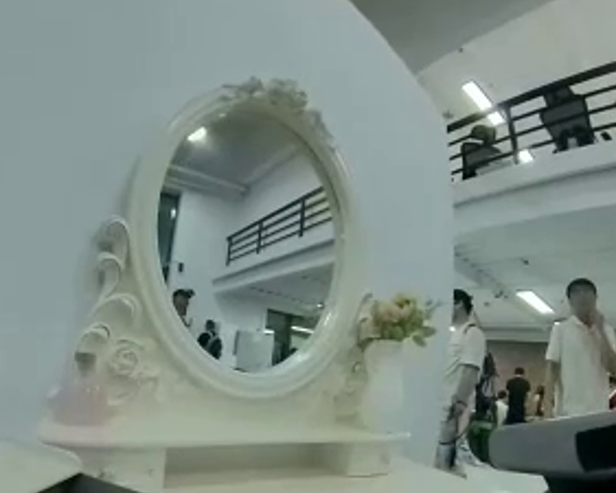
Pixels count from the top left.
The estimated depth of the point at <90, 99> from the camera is 0.56 metres.
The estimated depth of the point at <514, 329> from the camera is 5.33 metres.
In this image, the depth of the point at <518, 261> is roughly 4.28 metres.
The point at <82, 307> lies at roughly 0.46 metres from the camera.
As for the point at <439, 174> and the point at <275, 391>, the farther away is the point at <439, 174>.
